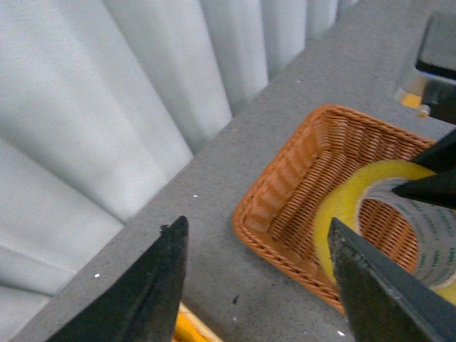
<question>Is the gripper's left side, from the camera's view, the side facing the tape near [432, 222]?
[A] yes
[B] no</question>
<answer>B</answer>
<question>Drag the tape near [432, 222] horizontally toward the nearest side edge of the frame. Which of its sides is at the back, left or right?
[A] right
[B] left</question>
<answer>B</answer>
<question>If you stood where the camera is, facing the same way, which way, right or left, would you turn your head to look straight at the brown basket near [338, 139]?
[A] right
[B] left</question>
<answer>A</answer>
